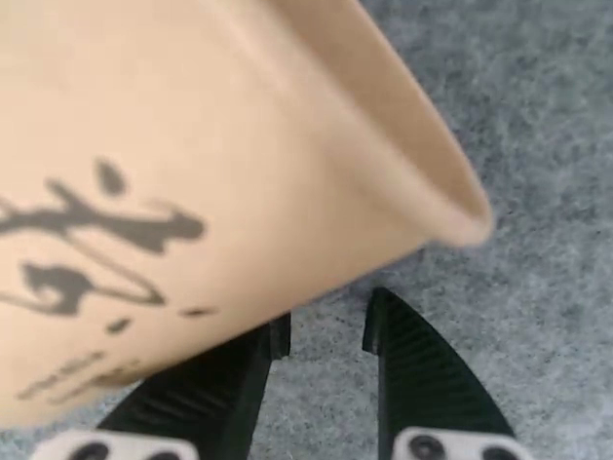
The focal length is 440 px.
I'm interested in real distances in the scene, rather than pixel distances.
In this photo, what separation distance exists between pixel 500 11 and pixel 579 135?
0.036m

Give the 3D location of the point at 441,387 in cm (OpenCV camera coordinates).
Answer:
(2.7, 3.2, 8.9)

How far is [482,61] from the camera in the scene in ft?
0.330

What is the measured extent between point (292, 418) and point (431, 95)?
4.18 inches

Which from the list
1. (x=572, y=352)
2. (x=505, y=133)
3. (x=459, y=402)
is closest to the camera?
(x=459, y=402)

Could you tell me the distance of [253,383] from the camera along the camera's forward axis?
3.80 inches

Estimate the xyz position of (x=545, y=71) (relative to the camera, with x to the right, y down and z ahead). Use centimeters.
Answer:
(5.5, -3.7, 10.1)

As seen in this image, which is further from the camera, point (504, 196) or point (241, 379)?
point (504, 196)

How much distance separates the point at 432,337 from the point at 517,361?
0.153ft

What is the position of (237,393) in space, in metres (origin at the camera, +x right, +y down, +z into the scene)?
(-0.014, 0.032, 0.086)

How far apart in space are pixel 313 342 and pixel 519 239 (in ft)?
0.213

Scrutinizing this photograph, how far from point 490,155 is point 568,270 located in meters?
0.041

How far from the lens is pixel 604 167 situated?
10.9cm

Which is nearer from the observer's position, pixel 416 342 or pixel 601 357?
pixel 416 342

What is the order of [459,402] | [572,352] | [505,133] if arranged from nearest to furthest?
[459,402] → [505,133] → [572,352]

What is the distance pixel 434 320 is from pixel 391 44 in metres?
0.076

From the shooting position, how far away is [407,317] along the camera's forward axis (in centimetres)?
11.1

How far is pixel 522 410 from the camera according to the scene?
0.139m

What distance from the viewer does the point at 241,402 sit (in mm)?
87

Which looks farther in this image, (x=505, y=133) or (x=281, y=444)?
(x=281, y=444)

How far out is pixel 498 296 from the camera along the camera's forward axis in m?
0.124

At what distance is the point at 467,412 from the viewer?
82mm

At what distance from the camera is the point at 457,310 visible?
12.6cm
